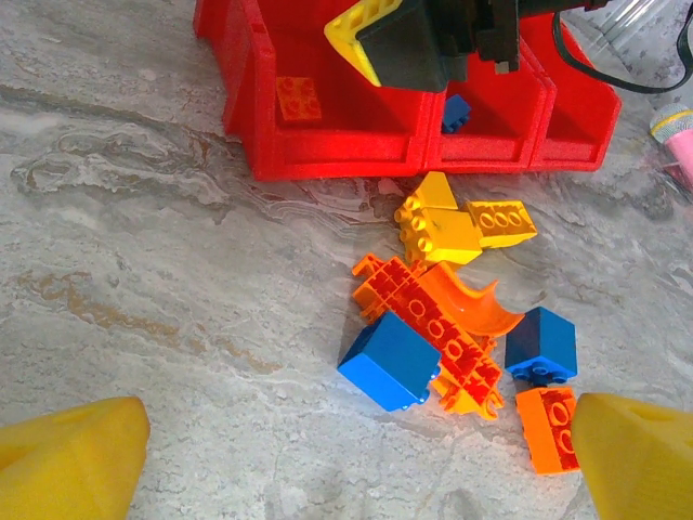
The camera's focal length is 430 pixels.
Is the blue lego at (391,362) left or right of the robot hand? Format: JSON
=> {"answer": "right"}
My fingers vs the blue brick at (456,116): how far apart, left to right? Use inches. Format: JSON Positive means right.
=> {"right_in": 3.2}
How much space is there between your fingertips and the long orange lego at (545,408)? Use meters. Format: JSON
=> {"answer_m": 0.215}
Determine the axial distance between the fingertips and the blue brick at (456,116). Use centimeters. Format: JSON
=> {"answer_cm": 29.3}
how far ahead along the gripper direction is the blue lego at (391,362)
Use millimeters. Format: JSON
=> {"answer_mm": 103}
